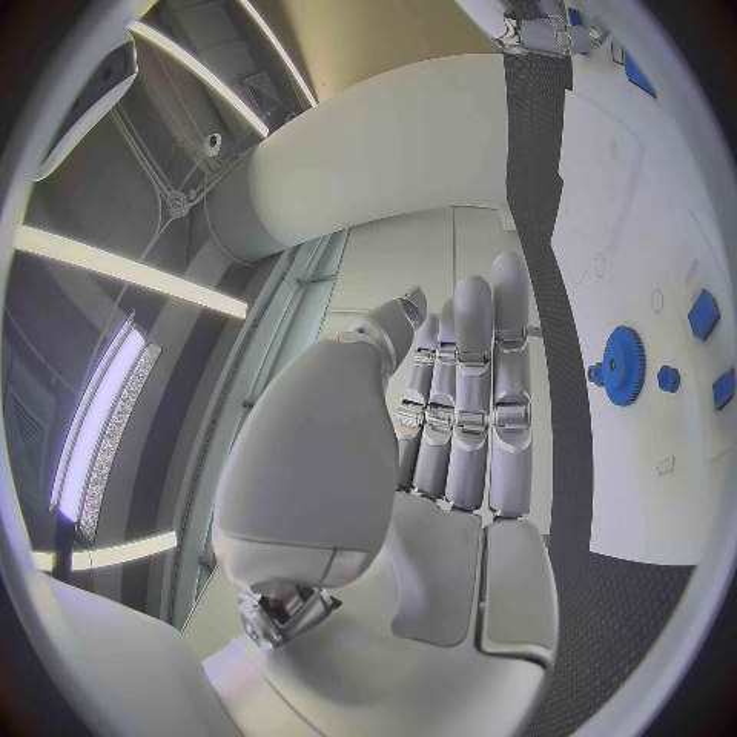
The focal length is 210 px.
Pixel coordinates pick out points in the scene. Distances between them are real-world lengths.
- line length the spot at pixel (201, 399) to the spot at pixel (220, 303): 0.78 m
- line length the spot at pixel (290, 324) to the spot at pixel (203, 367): 0.94 m
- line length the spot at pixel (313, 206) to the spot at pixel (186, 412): 1.83 m
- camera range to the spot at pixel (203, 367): 1.62 m
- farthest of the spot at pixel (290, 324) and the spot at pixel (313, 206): The spot at pixel (290, 324)
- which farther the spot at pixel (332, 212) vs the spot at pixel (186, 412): The spot at pixel (186, 412)
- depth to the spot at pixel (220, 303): 1.22 m
